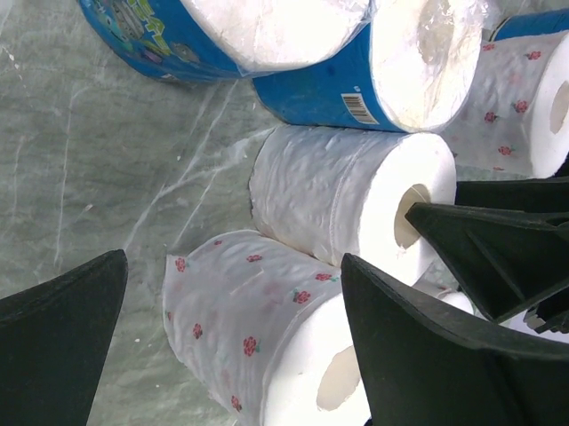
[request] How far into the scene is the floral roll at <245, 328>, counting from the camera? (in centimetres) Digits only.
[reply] 19.6
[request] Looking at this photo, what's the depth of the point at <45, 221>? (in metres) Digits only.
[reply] 0.197
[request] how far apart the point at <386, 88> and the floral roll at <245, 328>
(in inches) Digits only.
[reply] 5.5
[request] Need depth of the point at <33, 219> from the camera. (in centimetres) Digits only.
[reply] 19.2
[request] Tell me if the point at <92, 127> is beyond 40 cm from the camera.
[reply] no
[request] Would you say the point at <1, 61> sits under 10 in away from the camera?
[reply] yes
